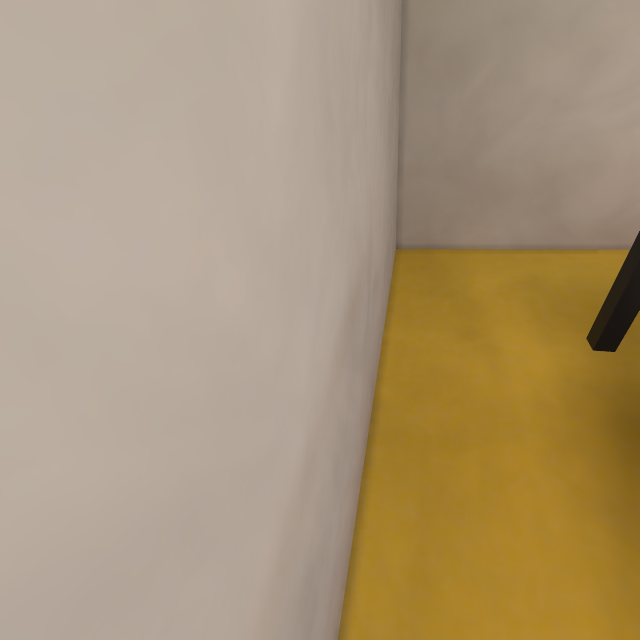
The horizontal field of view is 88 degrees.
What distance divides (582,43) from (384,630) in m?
2.482

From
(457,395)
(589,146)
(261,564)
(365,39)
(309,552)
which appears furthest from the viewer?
(589,146)

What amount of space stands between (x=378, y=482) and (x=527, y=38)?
7.032 ft

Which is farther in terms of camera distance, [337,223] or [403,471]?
[403,471]

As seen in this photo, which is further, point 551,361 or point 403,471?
point 551,361

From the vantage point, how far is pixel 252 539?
0.304 m

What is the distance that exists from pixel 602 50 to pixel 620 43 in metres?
0.067

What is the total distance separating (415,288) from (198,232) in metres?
1.937

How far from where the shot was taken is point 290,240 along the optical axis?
35.3 cm

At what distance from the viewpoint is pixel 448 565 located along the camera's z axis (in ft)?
3.046

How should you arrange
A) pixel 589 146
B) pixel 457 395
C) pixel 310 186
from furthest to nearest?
pixel 589 146 → pixel 457 395 → pixel 310 186

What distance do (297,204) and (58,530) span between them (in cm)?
32.6

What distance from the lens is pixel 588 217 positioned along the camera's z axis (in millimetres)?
2027

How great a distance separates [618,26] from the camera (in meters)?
1.521

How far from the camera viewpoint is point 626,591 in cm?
84.4

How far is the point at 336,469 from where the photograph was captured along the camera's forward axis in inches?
26.98

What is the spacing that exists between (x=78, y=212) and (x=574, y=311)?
2.092m

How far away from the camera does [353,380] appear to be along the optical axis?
0.838 meters

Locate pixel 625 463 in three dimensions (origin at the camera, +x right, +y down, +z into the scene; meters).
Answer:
(1.000, 0.470, 1.086)

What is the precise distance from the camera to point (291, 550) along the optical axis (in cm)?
42.0

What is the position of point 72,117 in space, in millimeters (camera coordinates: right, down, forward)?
(-93, -76, 125)

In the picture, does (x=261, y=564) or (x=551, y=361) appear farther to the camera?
(x=551, y=361)

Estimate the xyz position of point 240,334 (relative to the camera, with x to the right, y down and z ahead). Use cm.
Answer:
(-6.2, 1.1, 26.0)
